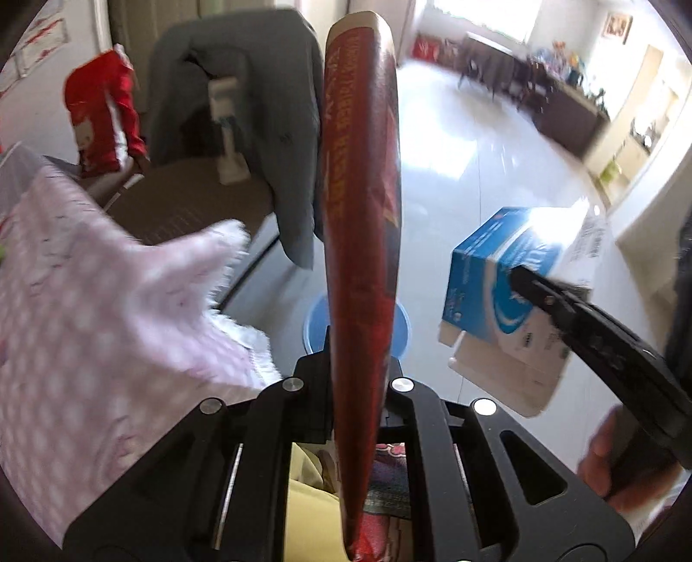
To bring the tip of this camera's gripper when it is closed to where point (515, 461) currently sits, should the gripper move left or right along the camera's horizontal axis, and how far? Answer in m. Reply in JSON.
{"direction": "right", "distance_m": 0.047}

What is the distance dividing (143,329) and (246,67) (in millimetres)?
480

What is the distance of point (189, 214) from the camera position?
19.59 inches

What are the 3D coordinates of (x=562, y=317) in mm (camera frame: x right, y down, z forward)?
(109, 26, 101)

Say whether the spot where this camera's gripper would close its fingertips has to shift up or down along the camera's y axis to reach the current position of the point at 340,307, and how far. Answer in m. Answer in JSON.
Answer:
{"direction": "up", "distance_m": 0.026}

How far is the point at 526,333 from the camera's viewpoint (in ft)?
0.49

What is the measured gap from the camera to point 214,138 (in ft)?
1.93

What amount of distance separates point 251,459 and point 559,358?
17.6 centimetres

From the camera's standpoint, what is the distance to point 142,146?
65.2 centimetres

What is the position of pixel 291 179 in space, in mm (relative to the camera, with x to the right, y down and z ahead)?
(-114, -176, 513)

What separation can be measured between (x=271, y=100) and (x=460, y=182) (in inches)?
48.70

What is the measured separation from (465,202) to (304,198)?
102.1cm

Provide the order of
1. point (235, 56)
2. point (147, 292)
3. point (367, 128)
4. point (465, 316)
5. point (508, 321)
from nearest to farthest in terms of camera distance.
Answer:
point (367, 128) < point (147, 292) < point (508, 321) < point (465, 316) < point (235, 56)

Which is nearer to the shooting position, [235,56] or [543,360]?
[543,360]

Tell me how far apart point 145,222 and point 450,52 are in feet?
13.05

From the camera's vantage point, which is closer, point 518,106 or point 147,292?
point 147,292

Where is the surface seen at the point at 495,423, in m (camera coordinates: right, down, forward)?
(0.043, 0.045, 0.058)

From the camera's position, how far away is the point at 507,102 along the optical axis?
2548 mm

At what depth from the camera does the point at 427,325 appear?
0.89m

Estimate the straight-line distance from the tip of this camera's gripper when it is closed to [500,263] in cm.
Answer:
12.3

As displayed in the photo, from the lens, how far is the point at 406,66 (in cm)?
255.2

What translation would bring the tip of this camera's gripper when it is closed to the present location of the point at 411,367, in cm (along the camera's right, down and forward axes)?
(20.5, 29.1, 67.3)

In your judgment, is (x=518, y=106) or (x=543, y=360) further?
(x=518, y=106)

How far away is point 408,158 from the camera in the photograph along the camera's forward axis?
1394mm

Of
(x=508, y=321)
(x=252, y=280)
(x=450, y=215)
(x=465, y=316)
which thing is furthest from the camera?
(x=450, y=215)

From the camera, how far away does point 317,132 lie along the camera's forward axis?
0.43 meters

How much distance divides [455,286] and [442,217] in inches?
41.67
